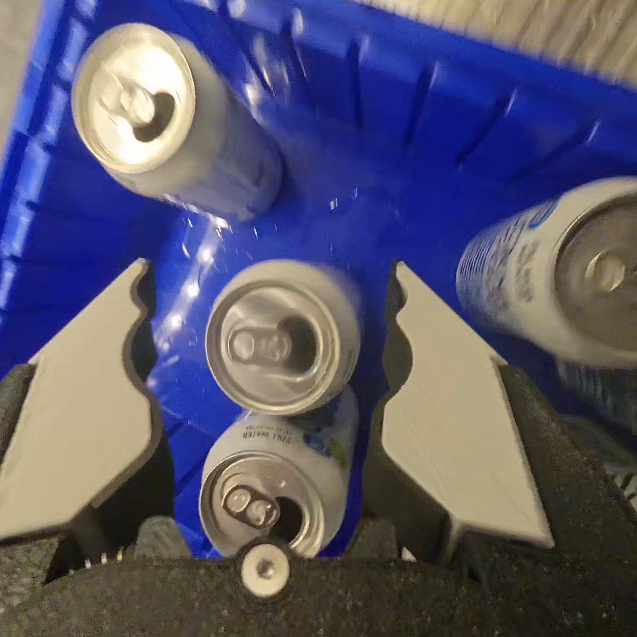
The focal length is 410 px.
I'm trying to figure out if point x=441, y=139 or point x=135, y=199 is closer to the camera. Which? -> Point x=441, y=139.
What depth does the camera see point x=136, y=286 at, in centimeters? -> Approx. 11.2 centimeters.
What is the distance between point x=135, y=199 and point x=426, y=87, measured point to point, in centimeters? -> Approx. 20.4 centimeters.
how far away is point x=624, y=188 from the camera in this shot
[centimeters] -> Approx. 14.2 centimeters.
Point x=553, y=44 nearer to the lens than point x=415, y=101? (yes/no) -> No.
Along the viewing direction, how far away is point x=426, y=87, in centimeters? -> Approx. 17.8 centimeters.
How far do you reckon point x=441, y=139 is from point x=136, y=286, in centimeters? -> Approx. 18.5 centimeters.
